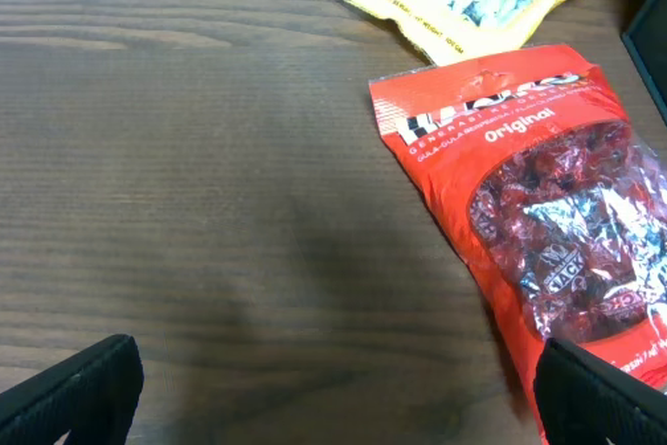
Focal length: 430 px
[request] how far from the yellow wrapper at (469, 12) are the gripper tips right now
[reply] About 21.6 cm straight-line.
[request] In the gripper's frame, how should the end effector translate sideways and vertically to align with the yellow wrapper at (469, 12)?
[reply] The gripper should go 7.5 cm right and 6.5 cm up.
